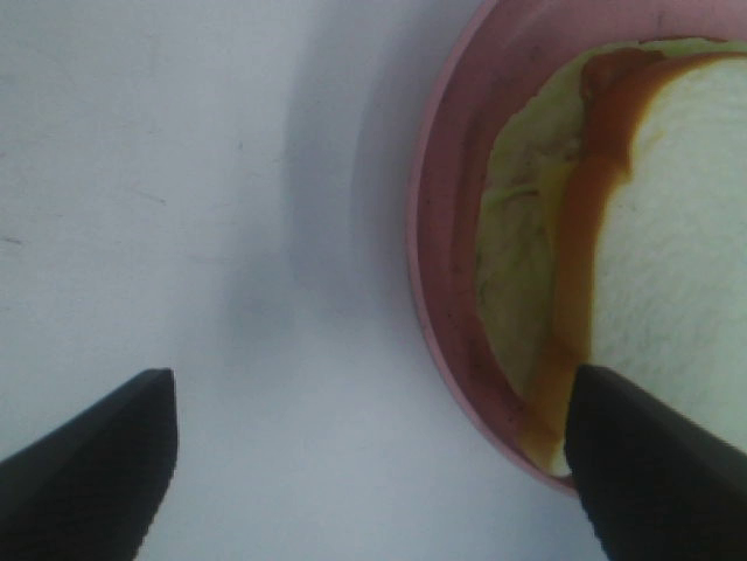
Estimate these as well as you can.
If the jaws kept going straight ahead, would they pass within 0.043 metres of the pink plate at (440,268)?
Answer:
Yes.
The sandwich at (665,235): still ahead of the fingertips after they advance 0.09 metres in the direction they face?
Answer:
No.
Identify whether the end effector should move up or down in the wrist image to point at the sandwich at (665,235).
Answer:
Up.
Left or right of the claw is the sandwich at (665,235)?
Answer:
Right.
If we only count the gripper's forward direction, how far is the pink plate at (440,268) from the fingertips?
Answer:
Approximately 0.083 metres.
